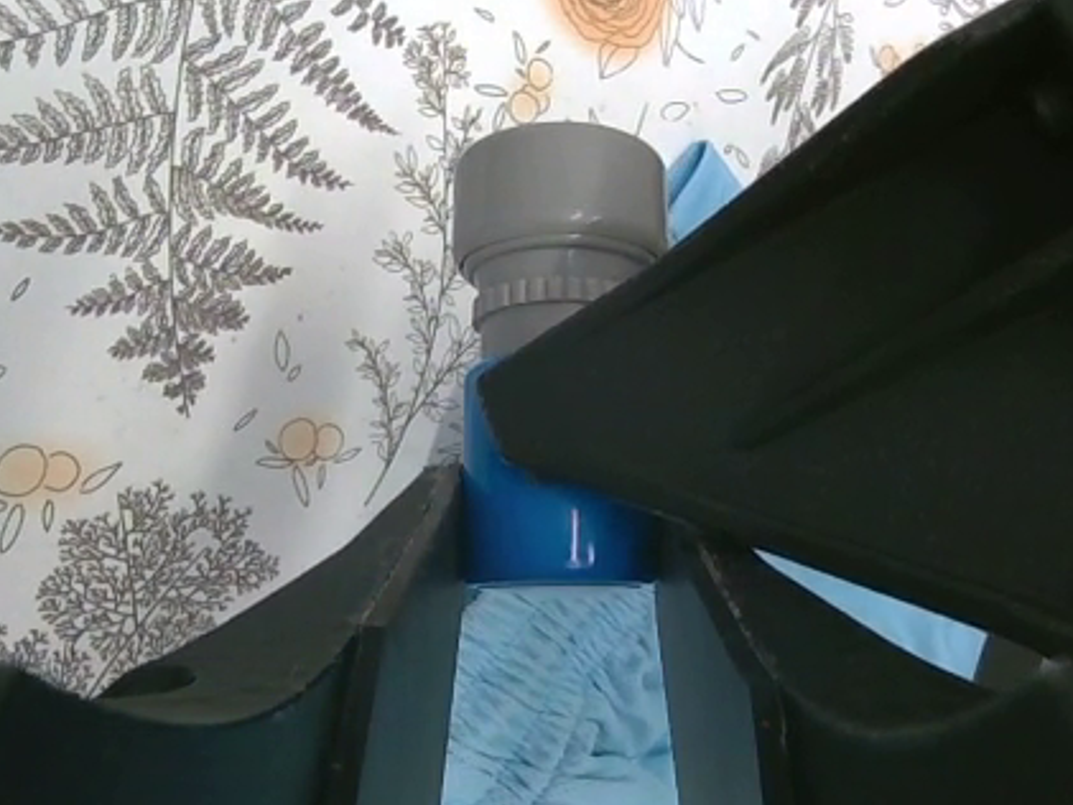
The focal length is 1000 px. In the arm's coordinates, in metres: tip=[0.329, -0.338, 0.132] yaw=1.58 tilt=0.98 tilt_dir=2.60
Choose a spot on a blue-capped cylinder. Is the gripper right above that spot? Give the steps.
Blue-capped cylinder: at (561, 202)
Spot straight below the gripper: (557, 496)
Offset right in the image ≈ -0.008 m
Offset up in the image ≈ 0.042 m
Image right, in the arm's axes = (cos(yaw), sin(yaw)) = (cos(1.58), sin(1.58)) = (-0.009, 1.000)
Image up, in the arm's axes = (-sin(yaw), cos(yaw)) = (-1.000, -0.009)
Move = offset right * image right + offset up * image up = -0.008 * (-0.009, 1.000) + 0.042 * (-1.000, -0.009) = (-0.042, -0.008) m
New position = tip + move = (0.329, -0.338) + (-0.042, -0.008) = (0.287, -0.346) m
Length of the move = sqrt((-0.042)^2 + (-0.008)^2) = 0.043 m
Lined up (within 0.02 m)? 0.043 >= 0.02, so no
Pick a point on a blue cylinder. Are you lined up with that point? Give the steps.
Blue cylinder: at (531, 531)
Spot straight below the gripper: (557, 496)
Offset right in the image ≈ -0.015 m
Offset up in the image ≈ 0.000 m
Image right, in the arm's axes = (cos(yaw), sin(yaw)) = (cos(1.58), sin(1.58)) = (-0.009, 1.000)
Image up, in the arm's axes = (-sin(yaw), cos(yaw)) = (-1.000, -0.009)
Move = offset right * image right + offset up * image up = -0.015 * (-0.009, 1.000) + 0.000 * (-1.000, -0.009) = (0.000, -0.015) m
New position = tip + move = (0.329, -0.338) + (0.000, -0.015) = (0.329, -0.353) m
Length of the move = sqrt(0.000^2 + (-0.015)^2) = 0.015 m
Lined up (within 0.02 m)? 0.015 < 0.02, so yes
